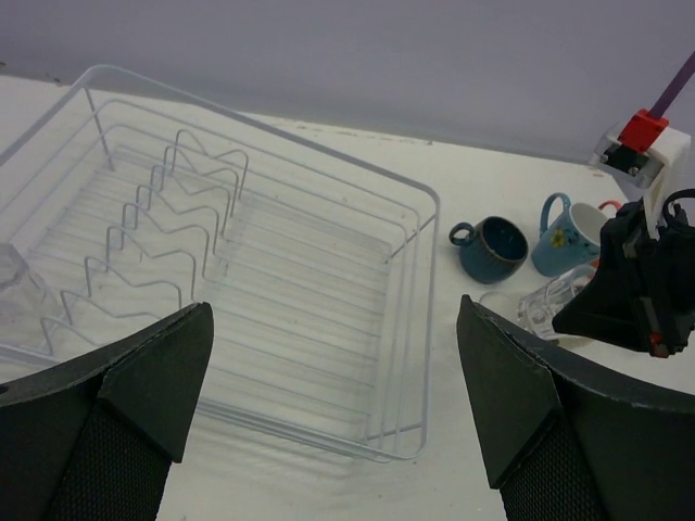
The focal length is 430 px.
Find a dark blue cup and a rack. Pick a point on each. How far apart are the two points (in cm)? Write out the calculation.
Dark blue cup: pixel (497, 261), depth ~ 55.0 cm
Rack: pixel (153, 201), depth ~ 50.2 cm
Offset across the image ~ 43.2 cm
Depth offset = 55.0 - 50.2 = 4.8 cm
Distance = sqrt(offset across the image**2 + depth offset**2) = sqrt(43.2**2 + 4.8**2) = 43.5 cm
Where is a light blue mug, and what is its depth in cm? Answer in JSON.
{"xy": [570, 243], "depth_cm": 58.4}
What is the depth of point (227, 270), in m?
0.48
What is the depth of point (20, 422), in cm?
6.4
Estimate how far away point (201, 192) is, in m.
0.53
